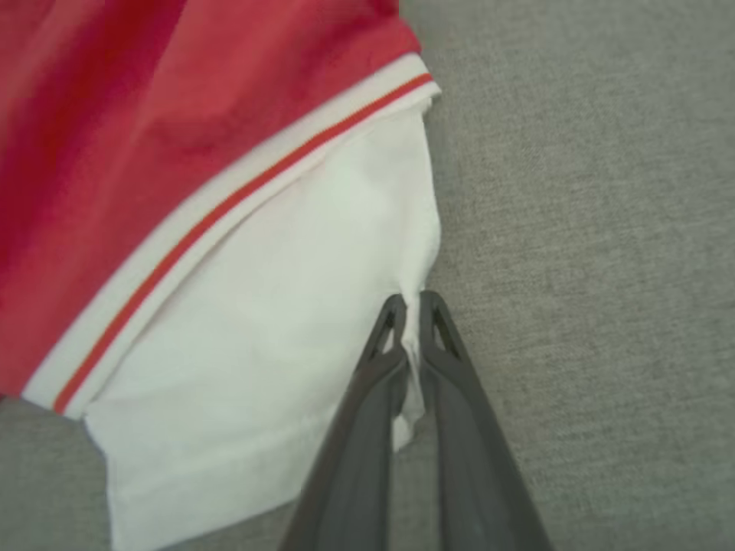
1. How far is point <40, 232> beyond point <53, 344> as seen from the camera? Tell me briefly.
Close to 2.4 centimetres.
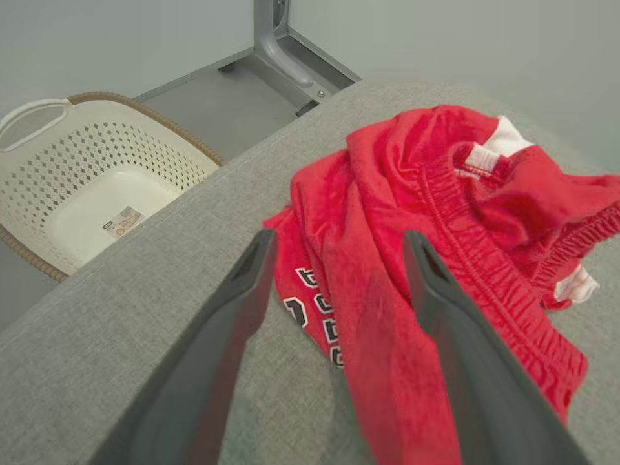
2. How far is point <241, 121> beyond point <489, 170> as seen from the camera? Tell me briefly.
Close to 50.8 centimetres.
